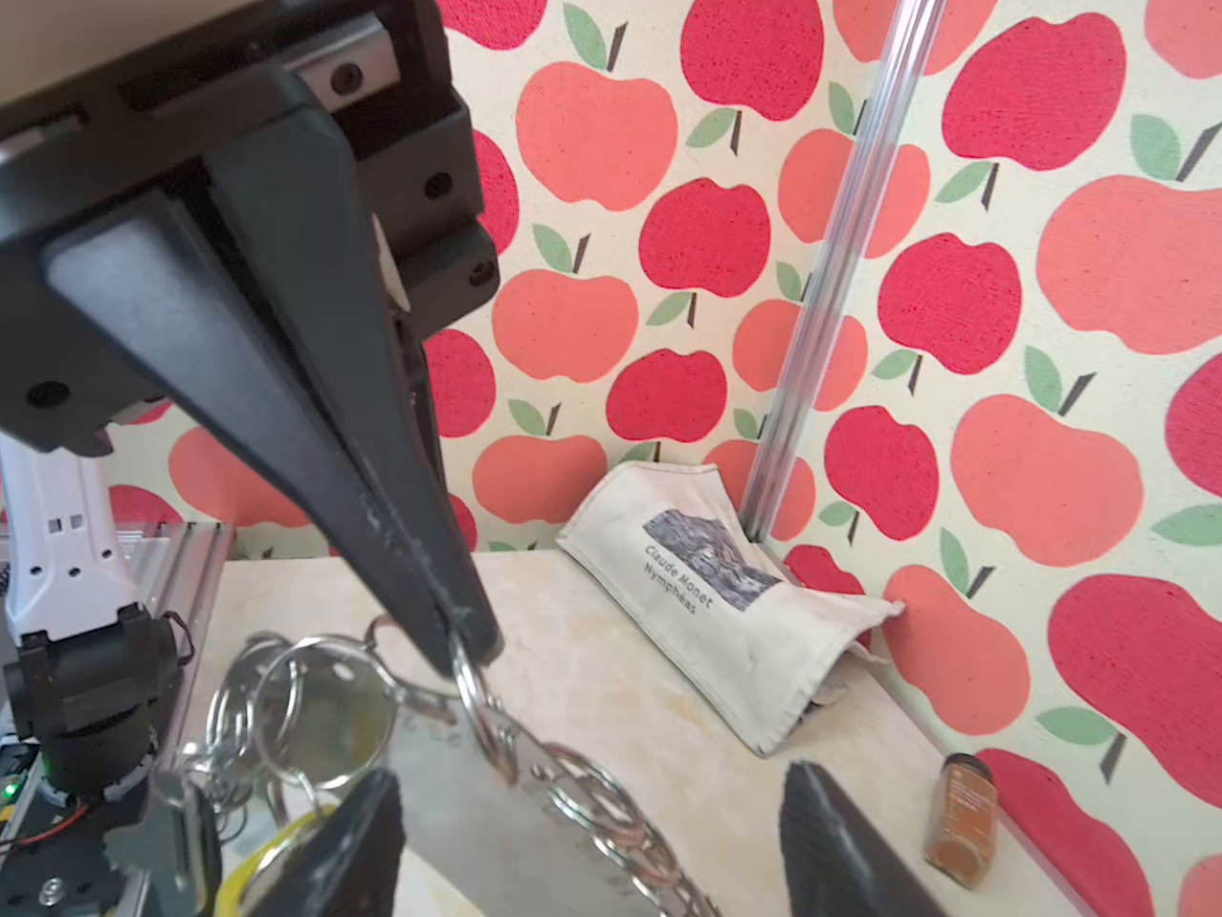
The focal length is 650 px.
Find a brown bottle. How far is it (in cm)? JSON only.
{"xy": [960, 845], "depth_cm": 53.2}
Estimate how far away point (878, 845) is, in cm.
7.5
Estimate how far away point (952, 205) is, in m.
0.734
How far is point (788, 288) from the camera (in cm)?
88.5
